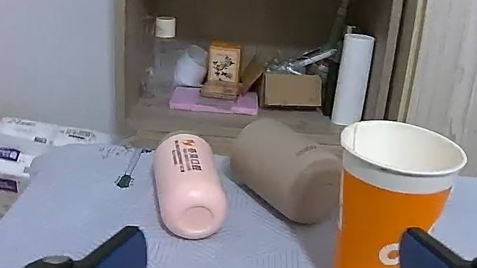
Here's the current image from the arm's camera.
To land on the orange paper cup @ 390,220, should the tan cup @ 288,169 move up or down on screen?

down

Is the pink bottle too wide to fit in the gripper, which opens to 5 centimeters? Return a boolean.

true

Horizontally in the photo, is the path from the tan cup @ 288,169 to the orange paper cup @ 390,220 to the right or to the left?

right

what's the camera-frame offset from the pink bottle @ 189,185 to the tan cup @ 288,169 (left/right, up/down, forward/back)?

right: 8.7 centimeters, up: 1.1 centimeters, forward: 3.7 centimeters

